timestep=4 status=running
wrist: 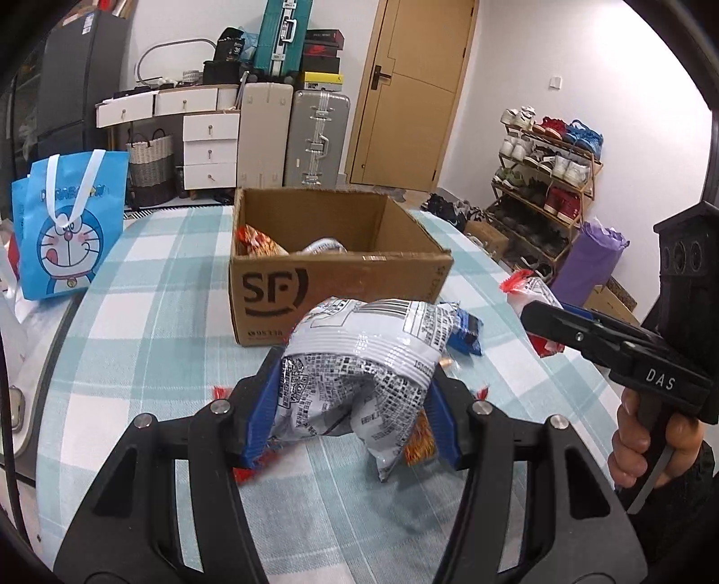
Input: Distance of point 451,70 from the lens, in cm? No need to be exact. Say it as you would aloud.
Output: Two hundred thirty-eight centimetres
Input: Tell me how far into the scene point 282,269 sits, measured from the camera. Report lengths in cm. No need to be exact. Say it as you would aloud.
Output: Twenty-seven centimetres
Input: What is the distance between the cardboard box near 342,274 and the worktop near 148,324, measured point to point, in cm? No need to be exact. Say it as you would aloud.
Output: Twenty-nine centimetres
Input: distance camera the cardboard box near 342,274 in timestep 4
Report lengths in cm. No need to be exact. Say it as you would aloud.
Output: Thirty centimetres
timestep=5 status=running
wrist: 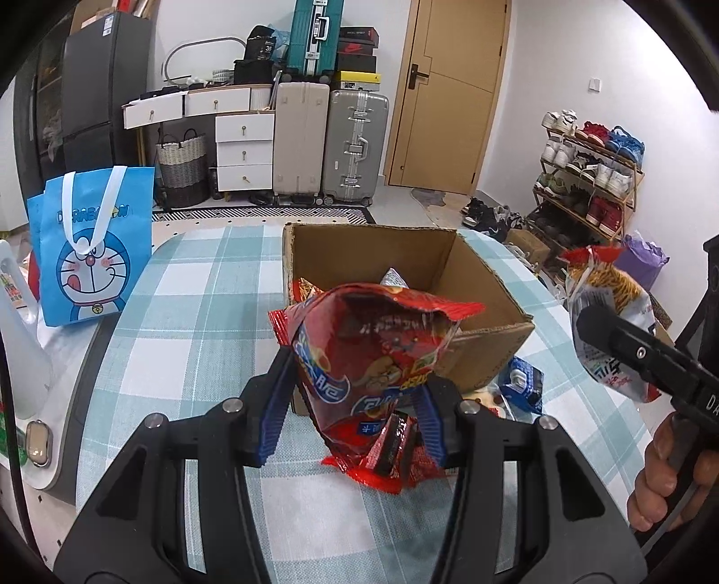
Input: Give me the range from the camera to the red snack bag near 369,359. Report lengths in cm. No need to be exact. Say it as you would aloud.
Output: Eight centimetres
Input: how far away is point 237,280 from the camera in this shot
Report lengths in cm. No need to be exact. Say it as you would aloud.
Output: Forty-eight centimetres
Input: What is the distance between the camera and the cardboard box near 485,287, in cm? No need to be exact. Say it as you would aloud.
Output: Thirty-five centimetres
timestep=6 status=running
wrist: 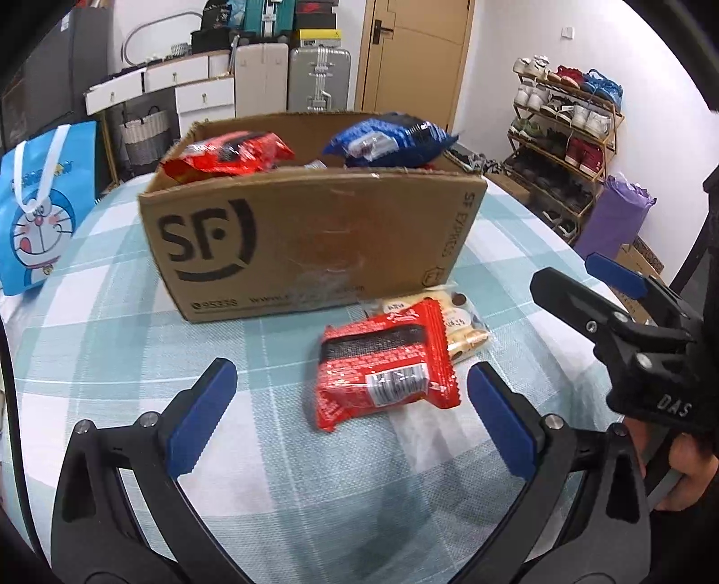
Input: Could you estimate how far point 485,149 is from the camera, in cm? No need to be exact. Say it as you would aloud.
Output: Two hundred forty-eight centimetres
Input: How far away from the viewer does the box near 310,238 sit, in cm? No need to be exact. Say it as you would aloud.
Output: Nineteen centimetres
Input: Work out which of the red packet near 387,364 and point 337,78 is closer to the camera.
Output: The red packet near 387,364
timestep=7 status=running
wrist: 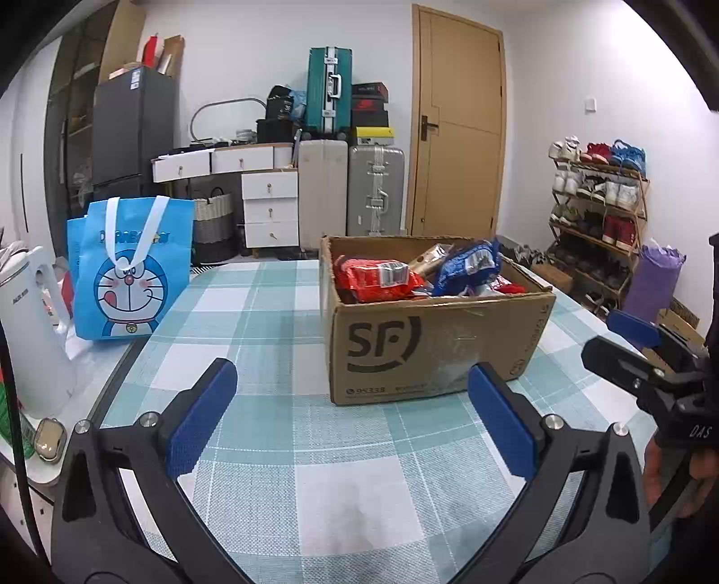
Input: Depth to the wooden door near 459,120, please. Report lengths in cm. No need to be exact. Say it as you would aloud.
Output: Two hundred fifty-one centimetres
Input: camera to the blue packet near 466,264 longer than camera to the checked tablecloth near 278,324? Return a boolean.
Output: False
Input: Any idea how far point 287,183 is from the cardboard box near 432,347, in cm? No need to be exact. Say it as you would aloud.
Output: Two hundred twelve centimetres
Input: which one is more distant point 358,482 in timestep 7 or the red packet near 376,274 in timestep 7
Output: The red packet near 376,274 in timestep 7
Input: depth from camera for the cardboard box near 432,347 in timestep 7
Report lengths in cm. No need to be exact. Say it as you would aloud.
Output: Twenty-seven centimetres
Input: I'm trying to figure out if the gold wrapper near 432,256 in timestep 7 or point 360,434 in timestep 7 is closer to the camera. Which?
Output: Point 360,434 in timestep 7
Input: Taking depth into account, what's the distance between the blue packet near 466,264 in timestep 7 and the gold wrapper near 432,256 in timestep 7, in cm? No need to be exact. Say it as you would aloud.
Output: Seven centimetres
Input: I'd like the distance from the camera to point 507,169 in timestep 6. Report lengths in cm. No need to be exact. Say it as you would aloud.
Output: One hundred ninety-six centimetres
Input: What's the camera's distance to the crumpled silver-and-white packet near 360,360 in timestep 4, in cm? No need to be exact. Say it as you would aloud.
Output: Ten centimetres
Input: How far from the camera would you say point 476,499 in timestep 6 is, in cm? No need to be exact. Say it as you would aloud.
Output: Fourteen centimetres
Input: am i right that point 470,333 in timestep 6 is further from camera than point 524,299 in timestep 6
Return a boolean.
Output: False
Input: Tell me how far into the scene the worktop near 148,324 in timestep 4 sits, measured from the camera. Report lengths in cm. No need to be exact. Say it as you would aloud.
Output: Thirty-two centimetres
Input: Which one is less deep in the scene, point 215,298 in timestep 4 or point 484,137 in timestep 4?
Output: Point 215,298 in timestep 4
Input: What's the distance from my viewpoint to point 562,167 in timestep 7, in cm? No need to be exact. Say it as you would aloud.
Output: One hundred seventy-two centimetres
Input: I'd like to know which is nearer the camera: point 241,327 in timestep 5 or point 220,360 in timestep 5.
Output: Point 220,360 in timestep 5
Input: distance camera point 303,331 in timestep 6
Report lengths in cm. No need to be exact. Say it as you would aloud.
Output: Twenty-four centimetres
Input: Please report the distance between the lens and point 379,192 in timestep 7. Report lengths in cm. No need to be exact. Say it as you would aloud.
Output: Two hundred eleven centimetres
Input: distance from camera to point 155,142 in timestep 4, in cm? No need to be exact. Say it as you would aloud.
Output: One hundred sixty-two centimetres
